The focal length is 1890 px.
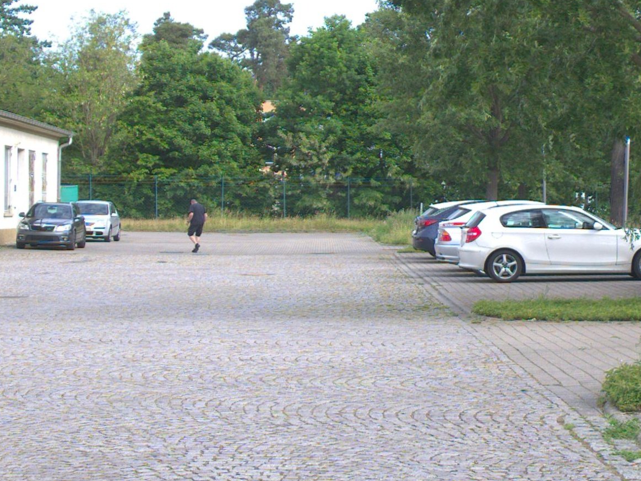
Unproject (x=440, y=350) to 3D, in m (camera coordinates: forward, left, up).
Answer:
(18.73, -1.20, -1.08)

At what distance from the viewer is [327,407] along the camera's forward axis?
44.9 feet

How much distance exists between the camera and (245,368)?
661 inches

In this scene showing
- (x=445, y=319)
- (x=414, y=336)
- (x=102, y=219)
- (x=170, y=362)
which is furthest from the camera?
(x=102, y=219)

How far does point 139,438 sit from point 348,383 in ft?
12.2

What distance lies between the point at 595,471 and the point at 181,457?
2.43m

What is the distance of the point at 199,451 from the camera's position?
37.3ft

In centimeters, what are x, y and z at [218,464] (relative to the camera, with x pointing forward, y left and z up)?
(1083, 58, -127)

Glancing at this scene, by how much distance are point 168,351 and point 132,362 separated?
137 centimetres

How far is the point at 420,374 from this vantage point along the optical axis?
53.5 feet

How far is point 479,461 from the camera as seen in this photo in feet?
36.2

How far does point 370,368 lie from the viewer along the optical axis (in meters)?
16.9

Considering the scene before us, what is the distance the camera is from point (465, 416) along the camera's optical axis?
13008 millimetres

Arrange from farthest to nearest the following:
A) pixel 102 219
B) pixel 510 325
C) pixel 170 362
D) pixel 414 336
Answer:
1. pixel 102 219
2. pixel 510 325
3. pixel 414 336
4. pixel 170 362

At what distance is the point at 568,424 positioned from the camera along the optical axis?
494 inches

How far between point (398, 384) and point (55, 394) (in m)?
2.80

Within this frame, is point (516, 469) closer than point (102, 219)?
Yes

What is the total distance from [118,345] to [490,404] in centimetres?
658

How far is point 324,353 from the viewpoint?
726 inches

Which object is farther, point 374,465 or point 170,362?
point 170,362

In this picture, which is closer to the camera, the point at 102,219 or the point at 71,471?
the point at 71,471

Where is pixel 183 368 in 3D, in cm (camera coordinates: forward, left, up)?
(1678, 122, -113)

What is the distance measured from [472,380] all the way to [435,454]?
467cm
